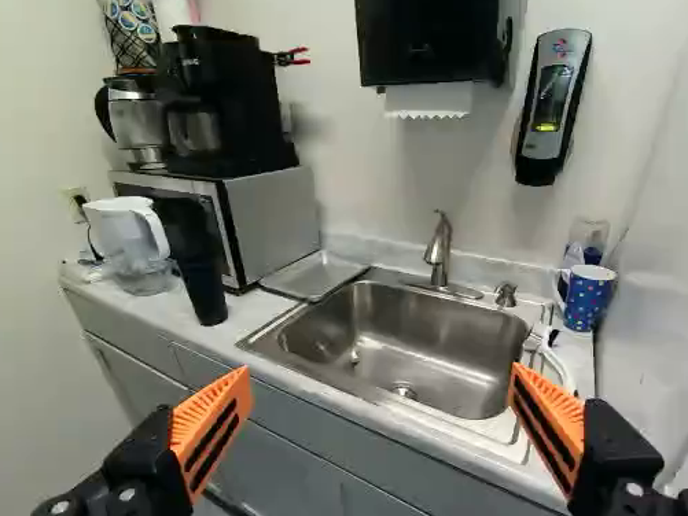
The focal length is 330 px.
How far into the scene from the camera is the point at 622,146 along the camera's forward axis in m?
0.681

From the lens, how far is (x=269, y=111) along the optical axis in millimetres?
983

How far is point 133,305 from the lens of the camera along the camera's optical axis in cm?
95.0

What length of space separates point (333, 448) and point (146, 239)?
2.271 feet

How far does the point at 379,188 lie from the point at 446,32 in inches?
18.57

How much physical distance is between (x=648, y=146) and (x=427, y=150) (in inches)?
19.59

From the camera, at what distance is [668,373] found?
0.899ft

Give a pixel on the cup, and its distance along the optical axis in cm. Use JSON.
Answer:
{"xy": [585, 298], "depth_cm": 66.3}

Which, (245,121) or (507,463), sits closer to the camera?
(507,463)

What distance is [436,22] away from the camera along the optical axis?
635 millimetres

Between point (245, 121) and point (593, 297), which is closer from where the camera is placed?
point (593, 297)

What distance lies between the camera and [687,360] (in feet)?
0.795

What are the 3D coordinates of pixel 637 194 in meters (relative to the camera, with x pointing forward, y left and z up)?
(0.676, -0.649, 0.143)

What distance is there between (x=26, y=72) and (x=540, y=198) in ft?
4.595

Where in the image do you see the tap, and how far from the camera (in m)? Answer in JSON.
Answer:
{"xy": [437, 247], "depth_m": 0.867}

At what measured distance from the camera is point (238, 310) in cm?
88.5

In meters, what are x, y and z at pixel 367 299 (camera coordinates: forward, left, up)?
(1.005, -0.074, -0.132)

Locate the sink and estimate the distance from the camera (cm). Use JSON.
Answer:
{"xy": [407, 347], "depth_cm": 95.3}

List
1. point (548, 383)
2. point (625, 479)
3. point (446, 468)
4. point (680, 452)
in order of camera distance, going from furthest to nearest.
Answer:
point (446, 468) > point (680, 452) > point (548, 383) > point (625, 479)

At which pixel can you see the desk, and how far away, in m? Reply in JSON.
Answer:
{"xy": [257, 316], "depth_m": 0.856}

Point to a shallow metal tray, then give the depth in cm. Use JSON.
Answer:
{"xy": [313, 276], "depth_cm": 104.1}

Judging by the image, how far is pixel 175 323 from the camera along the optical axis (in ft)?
2.807

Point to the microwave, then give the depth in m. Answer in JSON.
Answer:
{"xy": [271, 224], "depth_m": 1.018}
